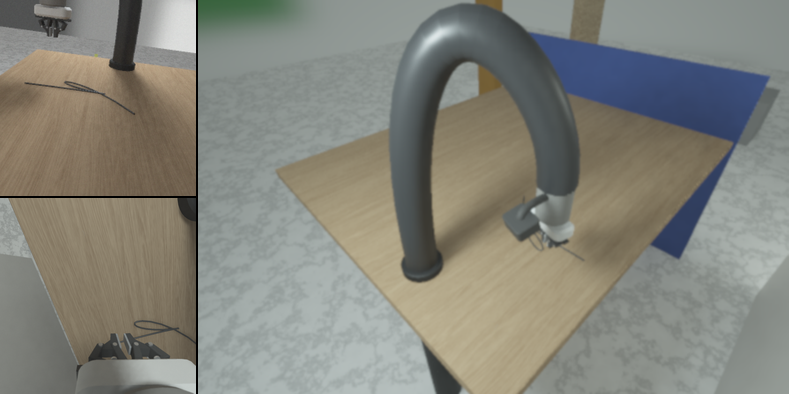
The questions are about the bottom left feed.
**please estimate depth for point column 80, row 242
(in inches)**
7.4

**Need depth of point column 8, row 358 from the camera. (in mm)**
397

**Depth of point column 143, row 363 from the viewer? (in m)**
0.071

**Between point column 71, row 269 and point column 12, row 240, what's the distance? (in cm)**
81.2

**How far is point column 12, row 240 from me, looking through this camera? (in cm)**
70.5

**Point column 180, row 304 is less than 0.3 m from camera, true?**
yes

